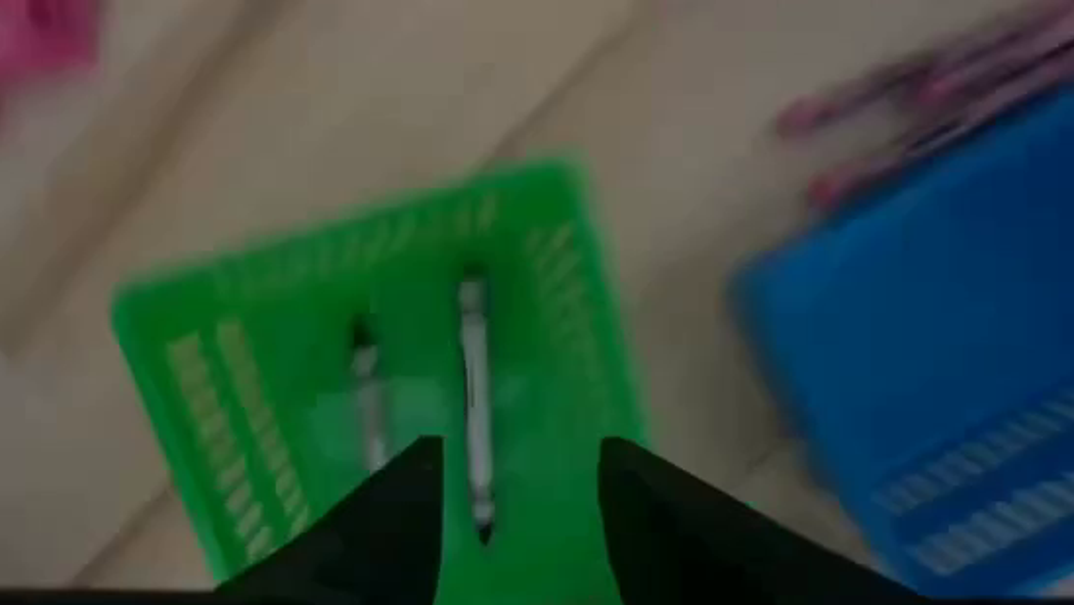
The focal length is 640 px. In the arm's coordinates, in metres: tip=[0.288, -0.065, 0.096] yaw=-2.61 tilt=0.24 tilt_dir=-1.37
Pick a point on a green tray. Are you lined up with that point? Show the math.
Green tray: pixel (421, 392)
Going straight down, the gripper lands at: (479, 384)
Offset right in the image ≈ -0.018 m
Offset up in the image ≈ -0.003 m
Image right, in the arm's axes = (cos(yaw), sin(yaw)) = (cos(-2.61), sin(-2.61)) = (-0.862, -0.507)
Image up, in the arm's axes = (-sin(yaw), cos(yaw)) = (0.507, -0.862)
Move = offset right × image right + offset up × image up = -0.018 × (-0.862, -0.507) + (-0.003) × (0.507, -0.862) = (0.014, 0.012) m
Target = tip + move = (0.288, -0.065) + (0.014, 0.012) = (0.302, -0.053) m
Distance to move = √(0.014² + 0.012²) = 0.018 m
Lined up (within 0.02 m)? 0.018 < 0.02, so yes
